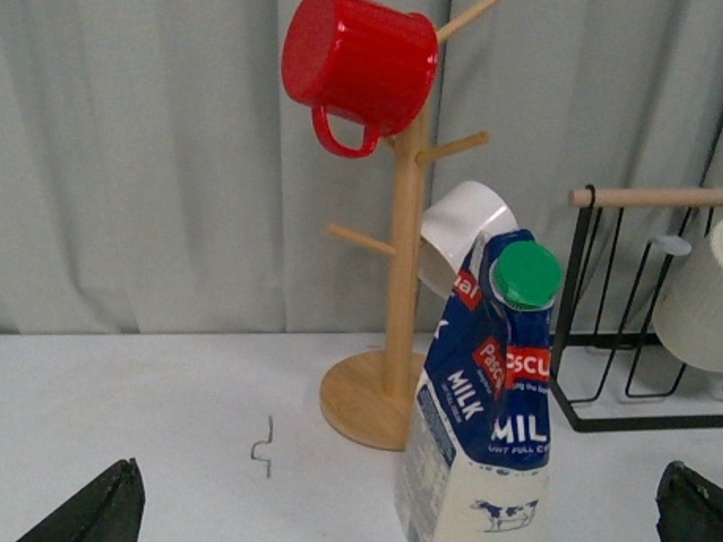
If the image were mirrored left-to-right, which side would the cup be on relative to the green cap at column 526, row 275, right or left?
Right
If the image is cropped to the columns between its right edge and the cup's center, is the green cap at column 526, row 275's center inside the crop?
Yes
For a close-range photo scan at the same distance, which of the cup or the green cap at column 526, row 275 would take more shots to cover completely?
The cup
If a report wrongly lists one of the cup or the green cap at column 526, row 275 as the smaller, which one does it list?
The cup
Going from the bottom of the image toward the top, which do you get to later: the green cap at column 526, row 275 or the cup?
The cup
